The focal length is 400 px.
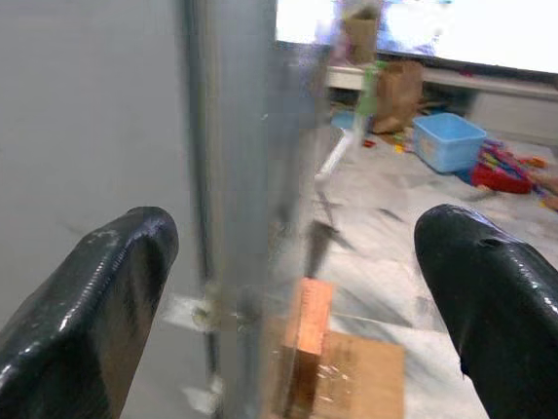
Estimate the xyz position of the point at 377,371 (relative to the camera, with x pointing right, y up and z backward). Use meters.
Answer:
(0.254, -0.422, -1.034)

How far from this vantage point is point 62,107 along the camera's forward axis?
203mm

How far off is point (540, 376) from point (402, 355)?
1.124 m

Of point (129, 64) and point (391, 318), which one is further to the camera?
point (391, 318)

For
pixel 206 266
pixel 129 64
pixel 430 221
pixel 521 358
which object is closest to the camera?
pixel 521 358

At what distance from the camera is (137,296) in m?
0.077

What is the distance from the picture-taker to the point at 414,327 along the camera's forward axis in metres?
1.160

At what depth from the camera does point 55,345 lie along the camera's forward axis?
0.181ft

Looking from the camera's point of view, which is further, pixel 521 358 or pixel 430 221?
pixel 430 221

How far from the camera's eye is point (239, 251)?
0.238 m

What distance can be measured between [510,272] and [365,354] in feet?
3.598

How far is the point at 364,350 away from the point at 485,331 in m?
1.096

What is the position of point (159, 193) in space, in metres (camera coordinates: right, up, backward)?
(-0.067, 0.009, -0.220)

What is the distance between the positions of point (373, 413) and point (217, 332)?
0.813 m

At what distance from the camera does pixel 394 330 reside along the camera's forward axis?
3.772 feet

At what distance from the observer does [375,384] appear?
1005 mm

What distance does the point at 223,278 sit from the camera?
0.250m

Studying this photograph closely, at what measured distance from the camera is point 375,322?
117.4 cm

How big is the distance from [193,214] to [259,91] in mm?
82

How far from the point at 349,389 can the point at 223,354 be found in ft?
2.620

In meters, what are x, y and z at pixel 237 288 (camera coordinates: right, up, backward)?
(-0.027, -0.051, -0.256)

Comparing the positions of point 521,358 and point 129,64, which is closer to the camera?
point 521,358

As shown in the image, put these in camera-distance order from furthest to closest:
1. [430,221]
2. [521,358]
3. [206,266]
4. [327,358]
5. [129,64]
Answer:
1. [327,358]
2. [206,266]
3. [129,64]
4. [430,221]
5. [521,358]
